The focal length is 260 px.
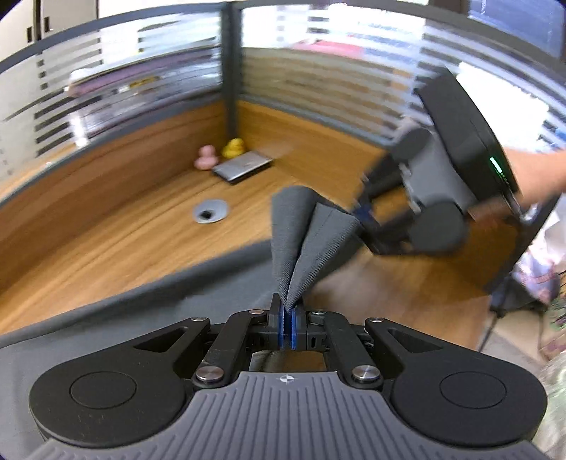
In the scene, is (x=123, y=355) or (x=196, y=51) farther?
(x=196, y=51)

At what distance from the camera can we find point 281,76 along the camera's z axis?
1.358ft

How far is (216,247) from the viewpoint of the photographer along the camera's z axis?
1.188 ft

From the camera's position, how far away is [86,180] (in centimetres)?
36.9

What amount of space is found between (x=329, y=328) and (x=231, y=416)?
0.053 meters

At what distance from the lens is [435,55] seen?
0.250 metres

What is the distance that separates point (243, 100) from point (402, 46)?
1.058ft

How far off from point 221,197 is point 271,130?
15.4cm

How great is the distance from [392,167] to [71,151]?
48.3 centimetres

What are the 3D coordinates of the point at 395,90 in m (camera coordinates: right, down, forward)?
(0.148, -0.203, 0.313)

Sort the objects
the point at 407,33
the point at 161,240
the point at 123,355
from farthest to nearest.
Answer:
the point at 161,240 > the point at 407,33 > the point at 123,355

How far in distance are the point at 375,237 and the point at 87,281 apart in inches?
15.03

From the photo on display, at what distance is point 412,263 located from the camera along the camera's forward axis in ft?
1.166

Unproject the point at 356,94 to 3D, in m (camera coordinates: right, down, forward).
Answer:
(0.100, -0.210, 0.352)

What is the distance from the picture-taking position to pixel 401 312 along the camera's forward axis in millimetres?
299

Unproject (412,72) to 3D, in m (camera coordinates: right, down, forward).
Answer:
(0.166, -0.220, 0.285)

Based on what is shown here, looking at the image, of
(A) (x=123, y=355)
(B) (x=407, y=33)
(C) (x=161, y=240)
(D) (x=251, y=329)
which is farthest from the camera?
(C) (x=161, y=240)

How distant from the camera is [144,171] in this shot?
1.479ft

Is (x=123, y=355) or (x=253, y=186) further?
(x=253, y=186)

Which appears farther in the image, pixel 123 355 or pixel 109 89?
pixel 109 89

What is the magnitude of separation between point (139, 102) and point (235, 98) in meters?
0.197

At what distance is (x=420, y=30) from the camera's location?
0.797 feet

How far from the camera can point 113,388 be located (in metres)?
0.047
